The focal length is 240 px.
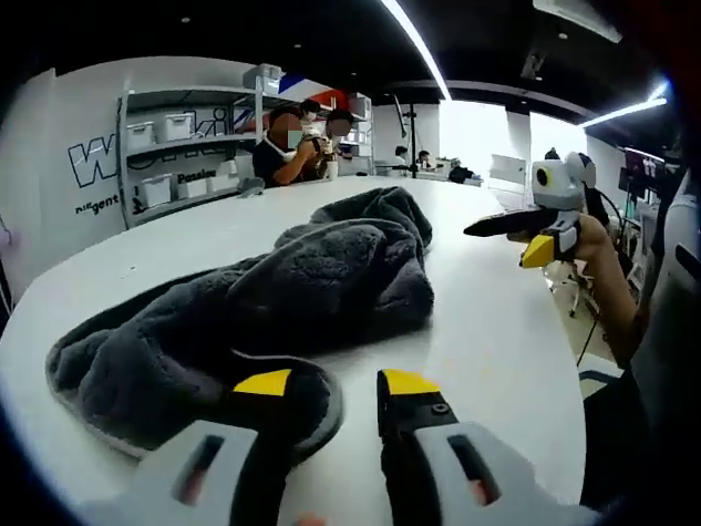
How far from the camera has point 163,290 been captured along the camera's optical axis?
20.4cm

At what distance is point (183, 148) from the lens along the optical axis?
6.272 feet

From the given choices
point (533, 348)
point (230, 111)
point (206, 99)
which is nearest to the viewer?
point (533, 348)

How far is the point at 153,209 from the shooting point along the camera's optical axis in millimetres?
1583

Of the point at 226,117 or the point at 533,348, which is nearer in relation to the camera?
the point at 533,348

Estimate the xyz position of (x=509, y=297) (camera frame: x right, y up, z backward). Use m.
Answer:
(0.179, -0.038, -0.217)

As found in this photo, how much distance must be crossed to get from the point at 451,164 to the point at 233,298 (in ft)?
13.592

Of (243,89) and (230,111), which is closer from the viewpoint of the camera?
(243,89)

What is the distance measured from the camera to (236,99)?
7.618 feet

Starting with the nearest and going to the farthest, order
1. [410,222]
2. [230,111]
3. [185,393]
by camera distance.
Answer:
[185,393]
[410,222]
[230,111]

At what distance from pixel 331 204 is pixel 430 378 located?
299 mm

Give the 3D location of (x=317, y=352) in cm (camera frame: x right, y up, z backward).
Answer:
(-2.4, -6.6, -16.3)

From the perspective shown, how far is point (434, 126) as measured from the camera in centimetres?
504.2

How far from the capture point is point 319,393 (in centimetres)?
12.0

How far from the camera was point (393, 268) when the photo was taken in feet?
0.638

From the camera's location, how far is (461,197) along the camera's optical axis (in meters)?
0.911

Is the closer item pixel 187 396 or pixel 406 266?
pixel 187 396

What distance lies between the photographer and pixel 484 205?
76.6cm

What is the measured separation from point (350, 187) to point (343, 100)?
4.897m

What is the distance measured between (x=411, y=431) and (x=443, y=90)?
5.960m

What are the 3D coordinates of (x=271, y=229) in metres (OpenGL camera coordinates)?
(-0.164, 0.070, -0.468)

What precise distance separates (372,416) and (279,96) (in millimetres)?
3652

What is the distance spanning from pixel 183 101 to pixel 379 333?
321.7 centimetres
